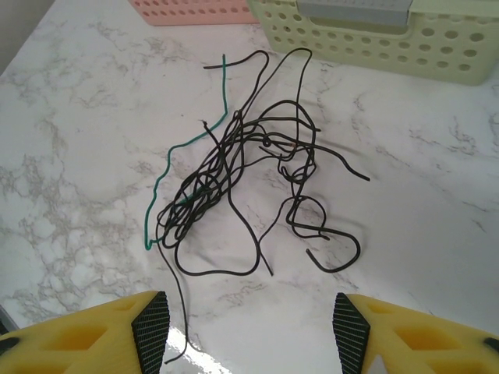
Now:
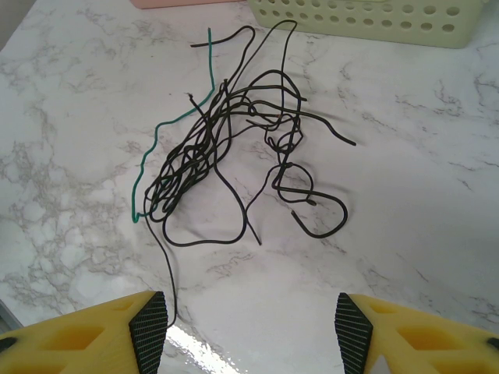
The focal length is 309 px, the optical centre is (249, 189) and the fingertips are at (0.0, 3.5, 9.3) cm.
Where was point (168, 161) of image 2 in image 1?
[182, 189]
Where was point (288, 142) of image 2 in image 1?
[301, 173]
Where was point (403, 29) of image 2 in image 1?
[419, 65]
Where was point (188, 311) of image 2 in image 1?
[199, 339]
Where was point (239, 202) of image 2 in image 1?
[251, 234]
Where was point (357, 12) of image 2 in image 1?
[373, 46]
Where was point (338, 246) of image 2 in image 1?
[350, 281]
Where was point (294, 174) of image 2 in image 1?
[307, 205]
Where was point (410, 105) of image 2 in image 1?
[424, 141]
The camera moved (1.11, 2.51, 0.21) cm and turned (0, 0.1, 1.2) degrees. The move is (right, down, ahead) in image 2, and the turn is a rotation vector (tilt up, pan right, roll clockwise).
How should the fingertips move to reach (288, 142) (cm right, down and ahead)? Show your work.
In image 1: (301, 173)
Lens distortion: small
Corrected for the turn = (301, 173) rotated by (0, -0.1, -1.2) degrees = (300, 172)
Disparity in y = 172 − 142 = 30 px
Pixels from centre = 172 − 189 = -17 px
Depth = (focal length × move down − pixels from centre × move ahead) ÷ disparity = (309 × 2.51 − (-17) × 0.21) ÷ 30 = (775.59 − (-3.57)) ÷ 30 = 779.16 ÷ 30 = 26.0 cm
Right of the camera = (x − centre x) × depth ÷ focal length = (288 − 249) × 26.0 ÷ 309 = 3.3 cm
Down from the camera = (y − centre y) × depth ÷ focal length = (142 − 189) × 26.0 ÷ 309 = -4.0 cm
Offset = (right, down, depth) − fingertips = (3.3, -4.0, 26.0) − (0.0, 3.5, 9.3) = (3.3, -7.5, 16.7) cm
Is that point where the fingertips would close? no
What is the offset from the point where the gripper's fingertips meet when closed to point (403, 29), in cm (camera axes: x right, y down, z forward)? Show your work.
In image 1: (419, 65)
Lens distortion: small
Corrected for the turn = (419, 65) rotated by (0, -0.1, -1.2) degrees = (416, 62)
Disparity in y = 62 − 29 = 33 px
Pixels from centre = 62 − 189 = -127 px
Depth = (focal length × move down − pixels from centre × move ahead) ÷ disparity = (309 × 2.51 − (-127) × 0.21) ÷ 33 = (775.59 − (-26.67)) ÷ 33 = 802.26 ÷ 33 = 24.3 cm
Right of the camera ≈ 12.3 cm
Down from the camera ≈ -12.7 cm
Offset = (right, down, depth) − fingertips = (12.3, -12.7, 24.3) − (0.0, 3.5, 9.3) = (12.3, -16.2, 15.0) cm
Is that point where the fingertips would close? no
